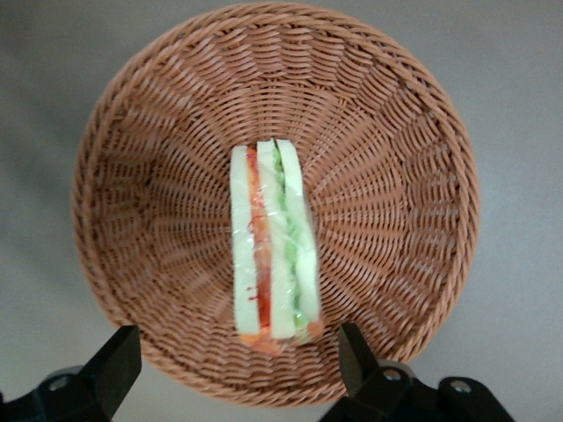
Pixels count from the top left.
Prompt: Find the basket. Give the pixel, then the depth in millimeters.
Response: [158, 176], 285 millimeters

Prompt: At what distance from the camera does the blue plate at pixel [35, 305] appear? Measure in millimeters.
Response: I'd need a view that shows the blue plate, and this one doesn't.

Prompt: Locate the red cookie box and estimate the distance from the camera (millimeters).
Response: I can't find the red cookie box in this picture.

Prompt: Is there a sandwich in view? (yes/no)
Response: Yes

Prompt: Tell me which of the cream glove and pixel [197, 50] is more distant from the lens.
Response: I'd need a view that shows the cream glove, and this one doesn't.

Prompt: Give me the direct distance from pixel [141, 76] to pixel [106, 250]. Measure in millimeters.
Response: Around 130 millimeters

